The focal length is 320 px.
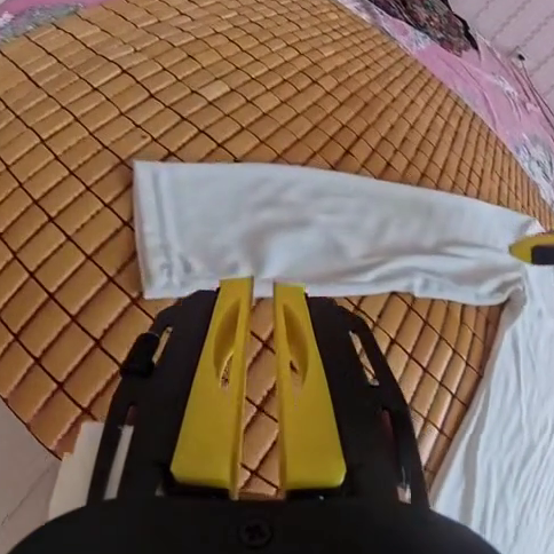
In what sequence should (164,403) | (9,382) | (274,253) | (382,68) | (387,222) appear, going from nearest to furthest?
(164,403) < (9,382) < (274,253) < (387,222) < (382,68)

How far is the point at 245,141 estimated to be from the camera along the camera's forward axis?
15.17 inches

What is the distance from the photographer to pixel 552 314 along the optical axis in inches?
21.06

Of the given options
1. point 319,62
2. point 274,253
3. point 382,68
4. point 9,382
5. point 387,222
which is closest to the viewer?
point 9,382

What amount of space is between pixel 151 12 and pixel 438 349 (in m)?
0.702

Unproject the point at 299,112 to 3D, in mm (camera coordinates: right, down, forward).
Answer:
(35, -245, 446)

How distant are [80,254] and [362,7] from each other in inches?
40.03

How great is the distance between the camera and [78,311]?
10.06 inches

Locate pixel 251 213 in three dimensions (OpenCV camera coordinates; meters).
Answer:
(-0.028, -0.070, 0.349)

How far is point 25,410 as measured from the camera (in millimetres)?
212

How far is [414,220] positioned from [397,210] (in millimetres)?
33

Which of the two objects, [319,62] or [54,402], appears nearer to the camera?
[54,402]

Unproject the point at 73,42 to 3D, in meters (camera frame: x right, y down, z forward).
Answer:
(-0.300, -0.351, 0.345)

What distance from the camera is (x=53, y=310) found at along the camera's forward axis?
0.811ft

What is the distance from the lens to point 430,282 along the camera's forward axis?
40.8 centimetres

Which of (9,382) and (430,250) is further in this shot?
(430,250)

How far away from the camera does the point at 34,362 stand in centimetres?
22.8

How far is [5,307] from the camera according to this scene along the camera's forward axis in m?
0.230

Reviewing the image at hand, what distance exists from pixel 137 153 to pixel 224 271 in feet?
0.555

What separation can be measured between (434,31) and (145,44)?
1.018 m

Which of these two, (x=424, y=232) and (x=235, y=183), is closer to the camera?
(x=235, y=183)

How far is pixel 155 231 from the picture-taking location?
0.303 metres

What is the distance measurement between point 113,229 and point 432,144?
0.571m
